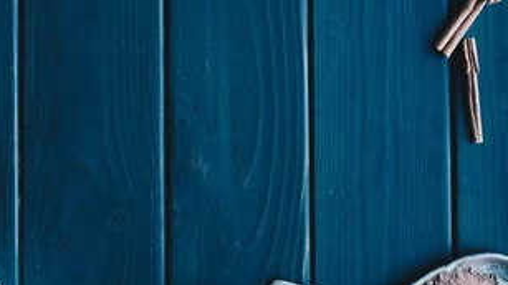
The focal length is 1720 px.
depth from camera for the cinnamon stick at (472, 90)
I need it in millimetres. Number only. 1286
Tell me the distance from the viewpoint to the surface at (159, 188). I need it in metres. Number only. 1.283
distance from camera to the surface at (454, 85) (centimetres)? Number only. 129.3
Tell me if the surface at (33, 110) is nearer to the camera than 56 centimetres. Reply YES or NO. NO.
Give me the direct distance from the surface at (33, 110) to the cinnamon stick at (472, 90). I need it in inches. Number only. 12.9
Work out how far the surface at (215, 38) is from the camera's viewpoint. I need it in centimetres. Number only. 128.6
